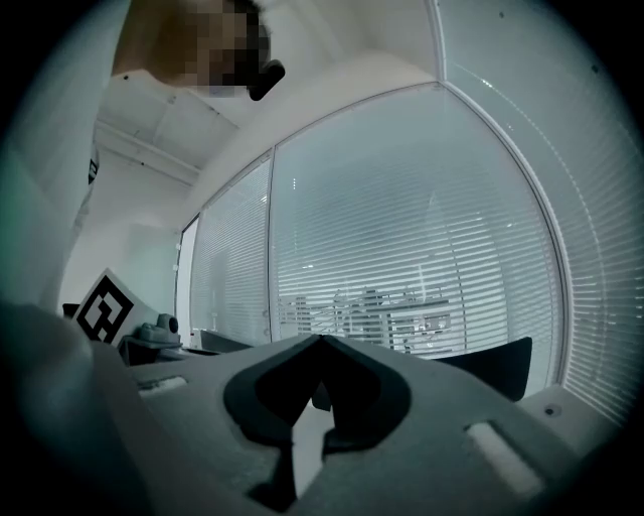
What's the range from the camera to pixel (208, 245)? 108 centimetres.
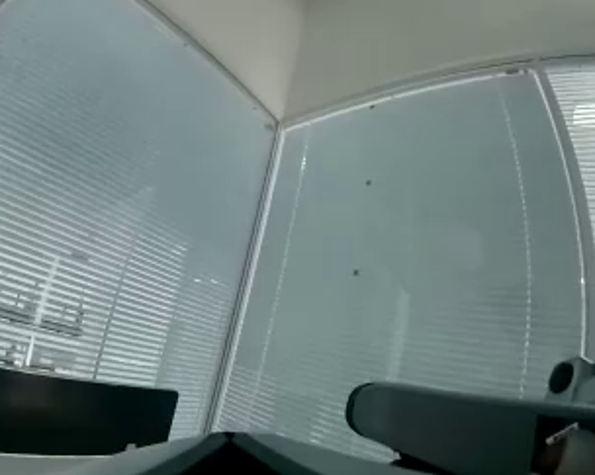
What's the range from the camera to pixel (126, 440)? 63 centimetres.
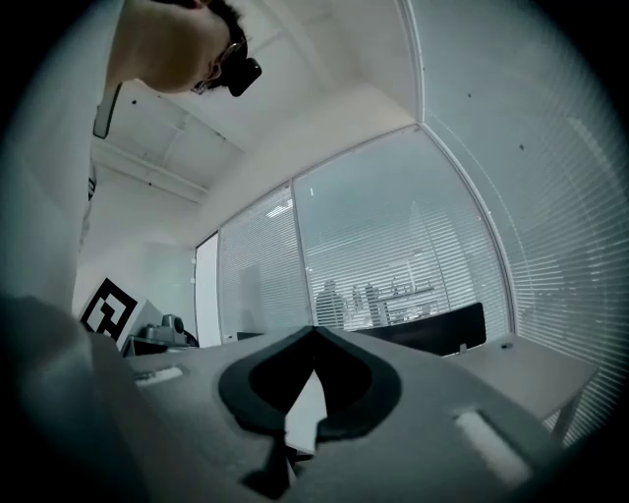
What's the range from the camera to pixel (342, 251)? 89 centimetres.
